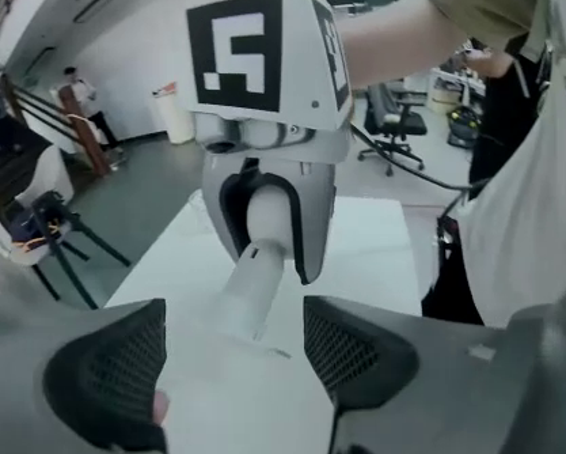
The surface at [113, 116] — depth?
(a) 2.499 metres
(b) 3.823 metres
(a) 2.499 metres
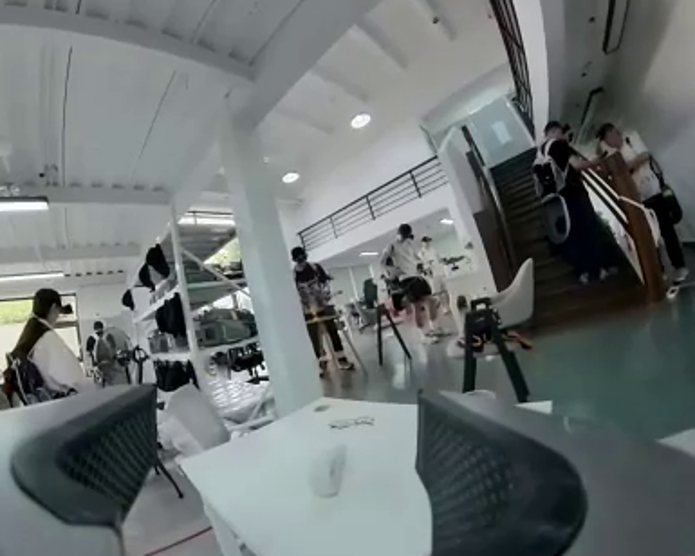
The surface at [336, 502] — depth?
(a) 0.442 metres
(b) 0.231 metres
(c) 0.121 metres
(a) 0.442 metres
